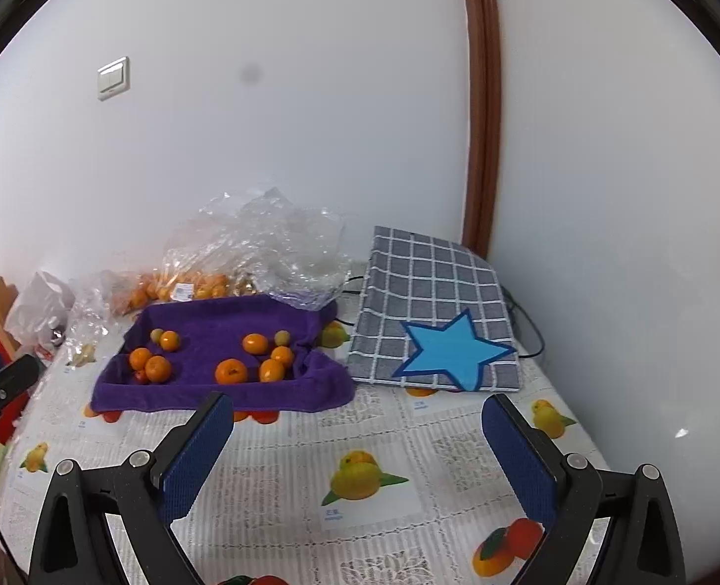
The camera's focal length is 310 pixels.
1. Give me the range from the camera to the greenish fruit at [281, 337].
Estimated at 434 mm.
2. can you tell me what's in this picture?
a robot gripper reaches over a table with a fruit-print tablecloth, where small orange fruits sit on a purple cloth next to clear plastic bags and a grey checked fabric item with a blue star on it.
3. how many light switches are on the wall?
just one
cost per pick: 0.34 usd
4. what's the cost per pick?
the cost per pick is 0.34 usd.
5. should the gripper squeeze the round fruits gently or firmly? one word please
gently
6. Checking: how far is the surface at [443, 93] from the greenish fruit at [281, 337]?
They're about 595 mm apart.
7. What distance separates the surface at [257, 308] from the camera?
The surface at [257, 308] sits about 501 mm away.
